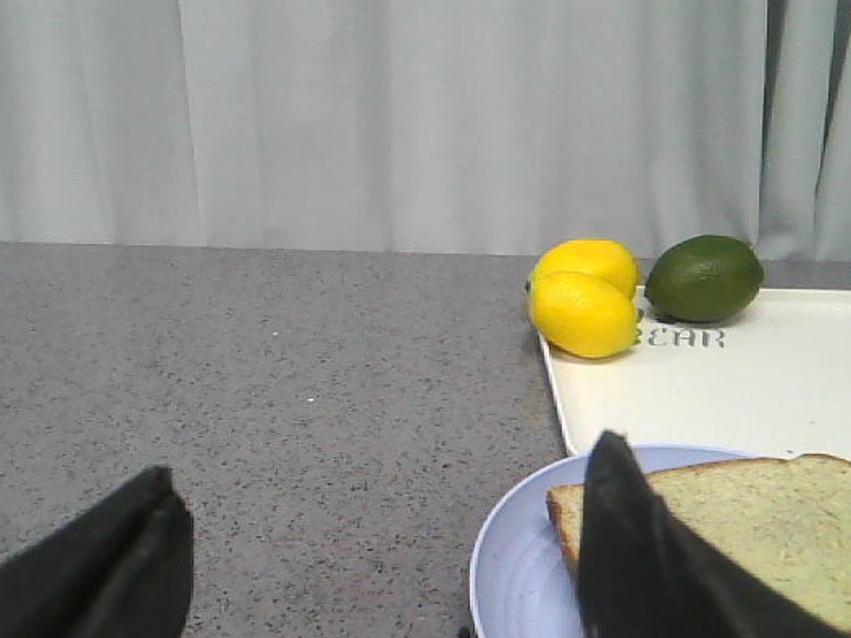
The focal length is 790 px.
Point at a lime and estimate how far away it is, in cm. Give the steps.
Position in the image: (708, 278)
Edge pixels: (684, 242), (722, 319)
Size in the image = √((722 - 684)² + (319 - 242)²) = 86 px
Real size ≈ 6.6 cm
Distance = focal length · real size / size in the image = 790 · 6.6 / 86 = 60.6 cm
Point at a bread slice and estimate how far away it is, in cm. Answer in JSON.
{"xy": [811, 524], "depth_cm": 33.2}
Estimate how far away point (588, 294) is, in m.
0.552
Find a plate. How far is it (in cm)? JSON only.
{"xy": [520, 585], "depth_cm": 36.5}
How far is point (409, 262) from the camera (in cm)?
74.7
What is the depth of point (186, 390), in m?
0.536
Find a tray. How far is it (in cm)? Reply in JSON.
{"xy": [811, 372], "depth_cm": 56.3}
